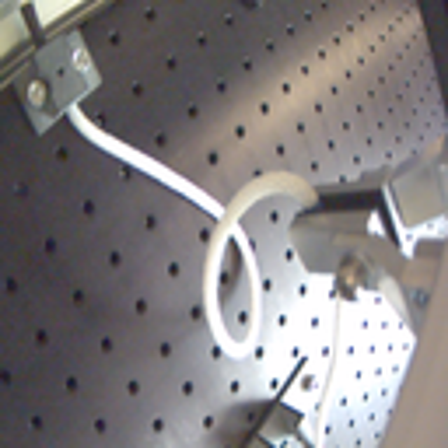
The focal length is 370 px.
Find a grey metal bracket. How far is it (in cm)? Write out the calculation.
Position in the image: (64, 71)
Edge pixels: (24, 106), (85, 53)
Size in the image = √((85 - 24)² + (106 - 53)²) = 81 px
Actual size ≈ 3.6 cm
Depth = focal length · actual size / size in the image = 370 · 3.6 / 81 = 16.4 cm
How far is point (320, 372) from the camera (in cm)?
27.2
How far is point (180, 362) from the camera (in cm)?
20.4
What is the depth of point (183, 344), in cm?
20.5
